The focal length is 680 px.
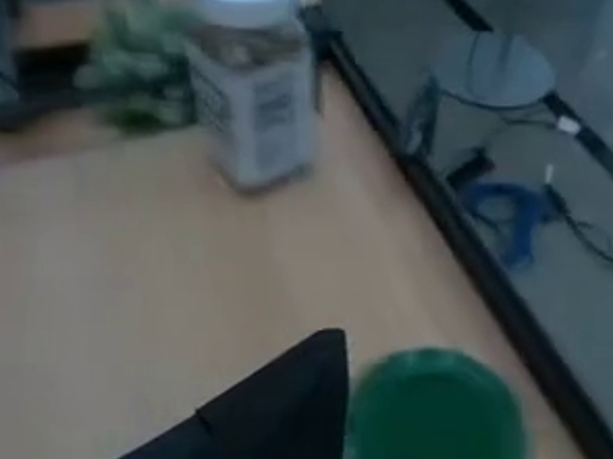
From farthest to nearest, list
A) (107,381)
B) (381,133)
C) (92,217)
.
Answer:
1. (381,133)
2. (92,217)
3. (107,381)

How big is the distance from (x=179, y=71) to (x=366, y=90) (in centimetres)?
18.7

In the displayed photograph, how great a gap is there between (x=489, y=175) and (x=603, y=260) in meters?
0.37

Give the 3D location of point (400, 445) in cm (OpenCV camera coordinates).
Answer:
(2.0, 4.6, 14.1)

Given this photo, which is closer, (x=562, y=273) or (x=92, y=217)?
(x=92, y=217)

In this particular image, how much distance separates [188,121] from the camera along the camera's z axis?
1.551 ft

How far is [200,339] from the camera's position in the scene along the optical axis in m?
0.30

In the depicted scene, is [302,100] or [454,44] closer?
[302,100]

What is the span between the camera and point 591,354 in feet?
4.38

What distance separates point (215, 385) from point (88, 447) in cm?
5.0

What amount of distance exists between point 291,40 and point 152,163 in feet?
0.38

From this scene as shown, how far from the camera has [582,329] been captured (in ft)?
4.52

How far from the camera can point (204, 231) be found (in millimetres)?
337

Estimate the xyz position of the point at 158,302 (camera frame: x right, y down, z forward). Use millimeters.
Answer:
(-63, 32, 310)

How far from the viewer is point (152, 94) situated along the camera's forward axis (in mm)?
475

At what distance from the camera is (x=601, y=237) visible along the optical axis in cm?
155.4

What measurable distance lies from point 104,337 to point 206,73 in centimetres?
12.0

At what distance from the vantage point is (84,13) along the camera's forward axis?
73.8 cm

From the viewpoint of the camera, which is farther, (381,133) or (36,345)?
(381,133)

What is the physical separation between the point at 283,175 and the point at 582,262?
4.363 ft

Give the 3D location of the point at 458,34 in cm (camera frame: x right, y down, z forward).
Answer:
(49.4, -63.6, 215.5)

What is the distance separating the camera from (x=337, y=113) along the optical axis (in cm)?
60.4

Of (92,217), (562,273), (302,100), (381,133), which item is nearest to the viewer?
(302,100)
